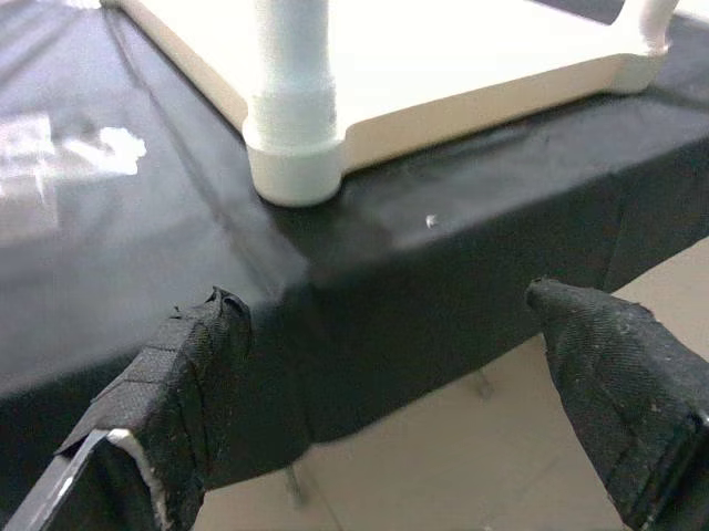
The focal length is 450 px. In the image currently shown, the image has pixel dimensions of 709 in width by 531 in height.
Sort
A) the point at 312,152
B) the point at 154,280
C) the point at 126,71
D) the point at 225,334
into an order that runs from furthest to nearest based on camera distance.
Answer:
the point at 126,71 > the point at 312,152 > the point at 154,280 > the point at 225,334

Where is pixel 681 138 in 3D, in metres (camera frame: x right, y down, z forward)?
(0.254, -0.101, 0.352)

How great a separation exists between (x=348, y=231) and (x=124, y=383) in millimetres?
196

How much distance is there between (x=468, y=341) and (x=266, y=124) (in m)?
0.195

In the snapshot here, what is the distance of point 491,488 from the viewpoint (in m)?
0.845

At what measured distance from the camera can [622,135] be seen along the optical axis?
13.86 inches

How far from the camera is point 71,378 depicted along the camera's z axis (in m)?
0.195

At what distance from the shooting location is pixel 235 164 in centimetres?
30.1

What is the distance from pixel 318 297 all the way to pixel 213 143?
0.156m

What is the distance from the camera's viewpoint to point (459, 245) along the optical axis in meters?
0.268

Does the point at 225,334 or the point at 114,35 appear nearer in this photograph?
the point at 225,334

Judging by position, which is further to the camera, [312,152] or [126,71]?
[126,71]

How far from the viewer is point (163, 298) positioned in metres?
0.214

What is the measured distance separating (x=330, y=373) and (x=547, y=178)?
192 mm

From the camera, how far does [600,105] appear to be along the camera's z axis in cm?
38.8

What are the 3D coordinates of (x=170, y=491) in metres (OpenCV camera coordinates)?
(-0.028, 0.034, 0.067)

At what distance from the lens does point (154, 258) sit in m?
0.233

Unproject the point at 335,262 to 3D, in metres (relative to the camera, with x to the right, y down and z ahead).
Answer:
(-0.013, -0.002, 0.241)

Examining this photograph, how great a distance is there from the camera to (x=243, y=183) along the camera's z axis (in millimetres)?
286

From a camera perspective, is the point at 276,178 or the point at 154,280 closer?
the point at 154,280

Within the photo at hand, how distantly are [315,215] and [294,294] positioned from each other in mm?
59

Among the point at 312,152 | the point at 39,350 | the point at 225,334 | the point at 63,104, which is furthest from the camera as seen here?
the point at 63,104

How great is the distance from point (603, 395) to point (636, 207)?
0.324m
